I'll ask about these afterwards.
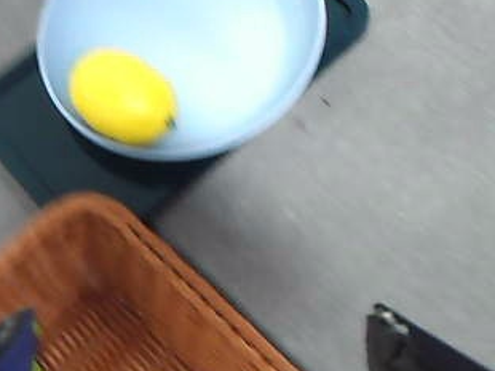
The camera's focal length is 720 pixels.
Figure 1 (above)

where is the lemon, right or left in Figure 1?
left
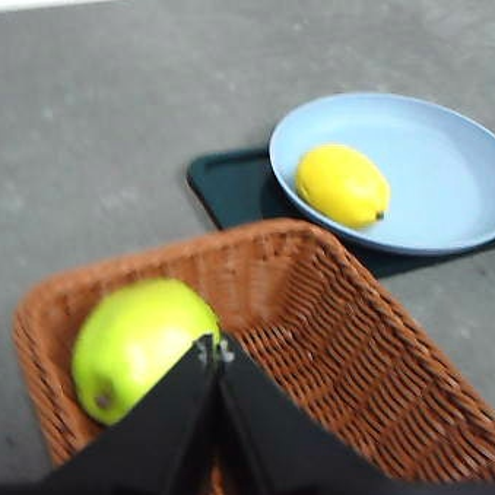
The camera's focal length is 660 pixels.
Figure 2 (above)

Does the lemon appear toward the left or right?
right
